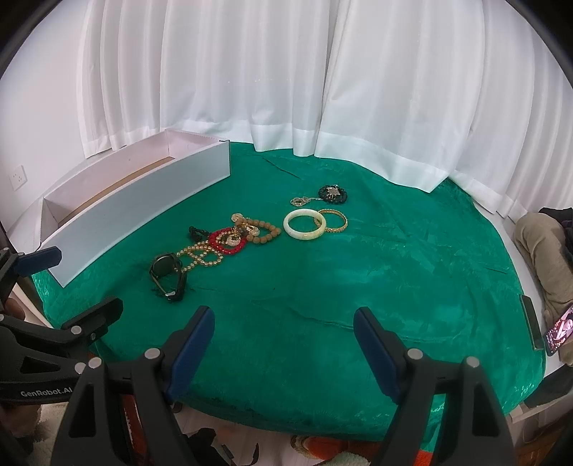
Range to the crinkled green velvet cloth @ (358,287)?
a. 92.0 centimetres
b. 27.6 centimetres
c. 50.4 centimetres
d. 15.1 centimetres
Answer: b. 27.6 centimetres
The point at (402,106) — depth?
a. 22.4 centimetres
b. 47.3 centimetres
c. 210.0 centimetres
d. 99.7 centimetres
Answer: b. 47.3 centimetres
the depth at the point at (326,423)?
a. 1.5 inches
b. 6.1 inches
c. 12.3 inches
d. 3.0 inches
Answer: b. 6.1 inches
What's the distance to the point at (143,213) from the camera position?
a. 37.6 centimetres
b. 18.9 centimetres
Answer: a. 37.6 centimetres
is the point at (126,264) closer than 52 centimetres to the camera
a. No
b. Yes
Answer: b. Yes
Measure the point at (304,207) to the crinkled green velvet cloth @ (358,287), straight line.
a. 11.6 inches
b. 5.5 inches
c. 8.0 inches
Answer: c. 8.0 inches
